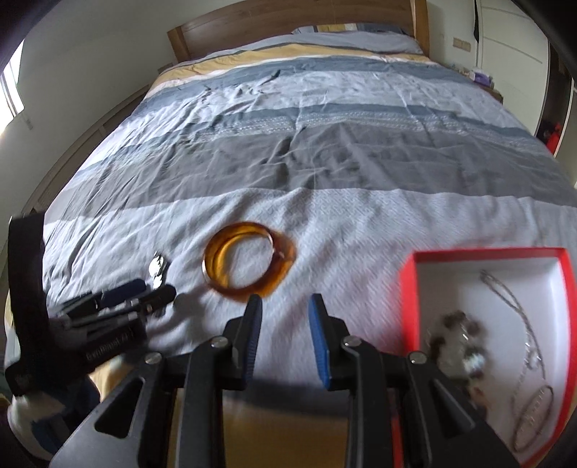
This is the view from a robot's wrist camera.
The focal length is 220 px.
1. Which is nearer to the camera, would you say: the surface at 285,301 or the surface at 349,90? Reply in plain English.
The surface at 285,301, by the look of it.
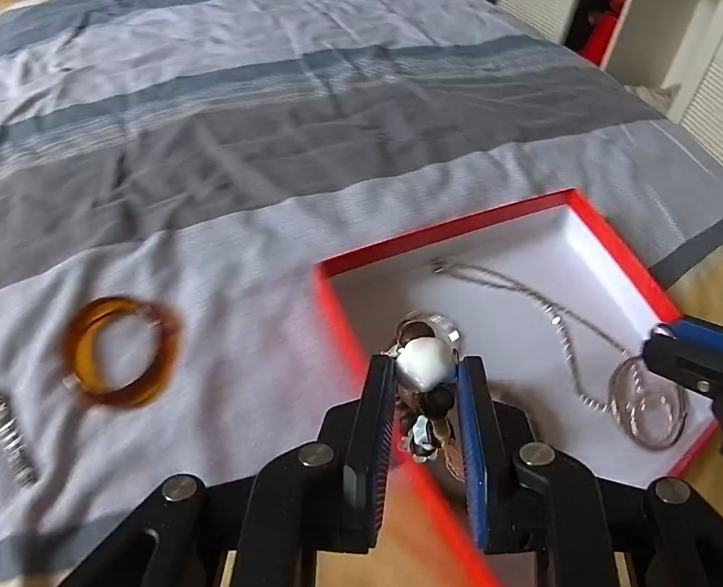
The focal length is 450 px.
2. Which is nearer to the camera, would you say: the surface at 569,369 or the bed at pixel 199,66? Reply in plain English.
The surface at 569,369, by the look of it.
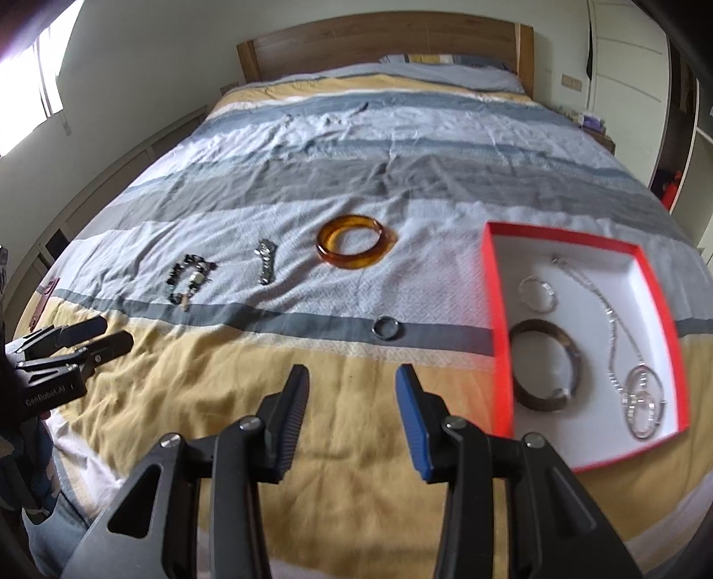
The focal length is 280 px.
3. Which is nearer to the camera, would you say: the open red box at pixel 499,311 or the surface at 421,222? Reply in plain English.
The open red box at pixel 499,311, by the look of it.
